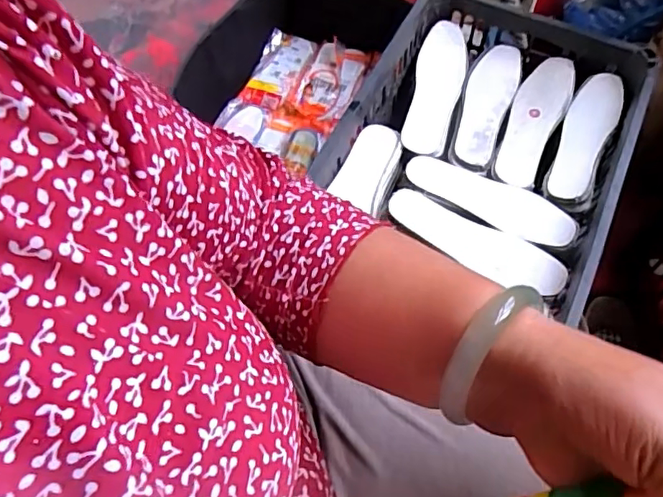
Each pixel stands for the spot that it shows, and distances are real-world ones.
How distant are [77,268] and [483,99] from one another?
0.71 m

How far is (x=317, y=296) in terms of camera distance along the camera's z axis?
0.30 meters

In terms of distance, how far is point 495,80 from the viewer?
0.80 m

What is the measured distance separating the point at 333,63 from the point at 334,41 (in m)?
0.04

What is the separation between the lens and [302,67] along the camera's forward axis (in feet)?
3.50

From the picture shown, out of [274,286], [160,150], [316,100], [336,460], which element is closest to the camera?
[160,150]

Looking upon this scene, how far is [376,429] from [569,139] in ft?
1.73

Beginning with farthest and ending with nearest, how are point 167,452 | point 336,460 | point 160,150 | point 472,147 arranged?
point 472,147, point 336,460, point 160,150, point 167,452

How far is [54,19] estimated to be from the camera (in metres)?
0.19

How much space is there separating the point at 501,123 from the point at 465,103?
0.194 feet

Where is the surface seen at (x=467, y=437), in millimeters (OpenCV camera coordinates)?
(92, 127, 376)

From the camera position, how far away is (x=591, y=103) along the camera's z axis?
0.76 m

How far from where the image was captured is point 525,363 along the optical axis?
9.30 inches

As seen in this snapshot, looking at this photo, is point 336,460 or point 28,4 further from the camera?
point 336,460

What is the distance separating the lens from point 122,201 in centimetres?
20.8

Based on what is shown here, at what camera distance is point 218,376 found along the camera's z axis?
0.776 feet

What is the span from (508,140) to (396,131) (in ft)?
0.52

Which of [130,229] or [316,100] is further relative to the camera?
[316,100]

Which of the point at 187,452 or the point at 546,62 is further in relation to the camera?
the point at 546,62

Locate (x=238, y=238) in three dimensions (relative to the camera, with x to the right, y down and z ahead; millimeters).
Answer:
(-48, -6, 298)

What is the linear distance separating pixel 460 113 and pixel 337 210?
20.21 inches

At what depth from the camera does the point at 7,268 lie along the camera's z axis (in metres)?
0.17

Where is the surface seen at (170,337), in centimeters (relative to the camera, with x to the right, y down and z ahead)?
(-6.2, 3.4, 22.1)
